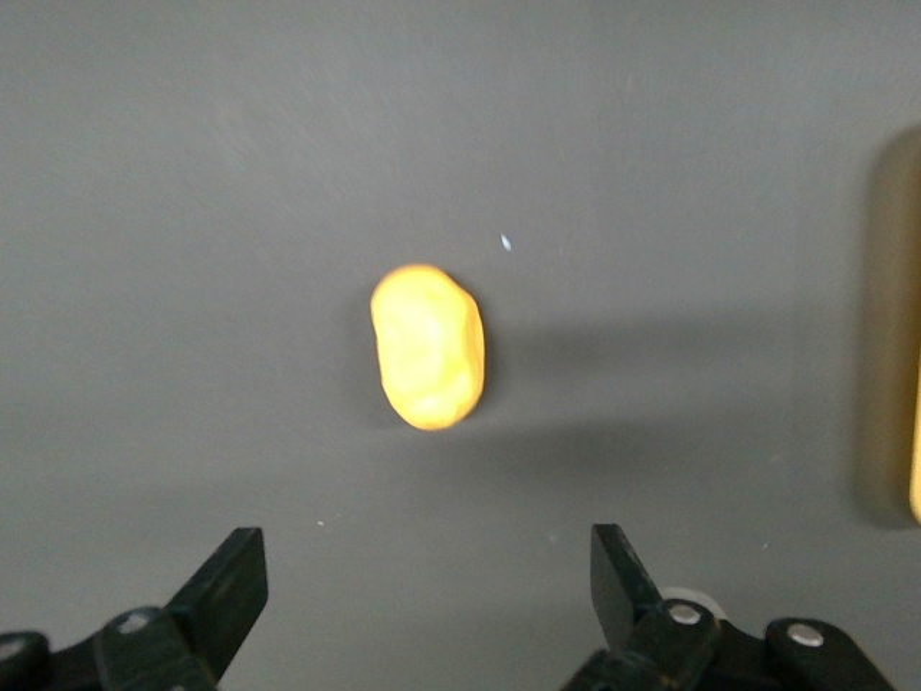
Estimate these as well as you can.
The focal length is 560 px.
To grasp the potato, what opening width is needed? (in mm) Close to 63 mm.
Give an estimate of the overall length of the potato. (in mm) It measures roughly 94 mm.
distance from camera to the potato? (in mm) Close to 305 mm.
